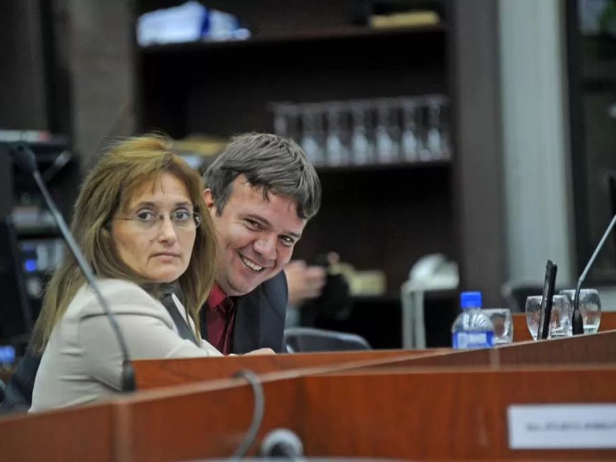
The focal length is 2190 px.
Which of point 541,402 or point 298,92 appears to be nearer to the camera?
point 541,402

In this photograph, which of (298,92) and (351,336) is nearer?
(351,336)

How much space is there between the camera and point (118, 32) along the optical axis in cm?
906

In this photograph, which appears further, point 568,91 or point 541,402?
point 568,91

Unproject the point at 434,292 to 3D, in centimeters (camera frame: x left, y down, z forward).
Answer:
(-48, 23, 832)

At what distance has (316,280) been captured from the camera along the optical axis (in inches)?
227

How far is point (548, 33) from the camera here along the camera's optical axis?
8.49 m

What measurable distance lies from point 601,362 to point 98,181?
0.94m

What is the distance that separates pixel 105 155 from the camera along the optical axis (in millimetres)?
3863

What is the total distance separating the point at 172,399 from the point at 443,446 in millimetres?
328

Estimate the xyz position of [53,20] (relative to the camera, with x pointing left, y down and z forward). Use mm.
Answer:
(1080, -894, 9273)

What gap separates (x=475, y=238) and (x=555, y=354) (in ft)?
15.7

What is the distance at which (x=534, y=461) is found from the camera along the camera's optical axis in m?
2.15

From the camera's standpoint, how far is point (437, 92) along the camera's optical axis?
355 inches

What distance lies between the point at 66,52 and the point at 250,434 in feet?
23.4

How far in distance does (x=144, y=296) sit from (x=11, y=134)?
4.73 m

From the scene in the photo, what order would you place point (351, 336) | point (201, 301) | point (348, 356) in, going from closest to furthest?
1. point (348, 356)
2. point (201, 301)
3. point (351, 336)

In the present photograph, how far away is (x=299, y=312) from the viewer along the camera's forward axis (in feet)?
28.0

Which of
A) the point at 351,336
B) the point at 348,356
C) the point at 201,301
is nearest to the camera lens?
the point at 348,356

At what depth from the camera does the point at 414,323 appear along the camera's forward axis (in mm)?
6938

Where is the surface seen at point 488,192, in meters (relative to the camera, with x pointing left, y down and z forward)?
(-0.69, -0.15, 8.36)

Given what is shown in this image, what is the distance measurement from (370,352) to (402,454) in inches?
27.9

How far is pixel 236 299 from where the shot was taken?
5.02 metres
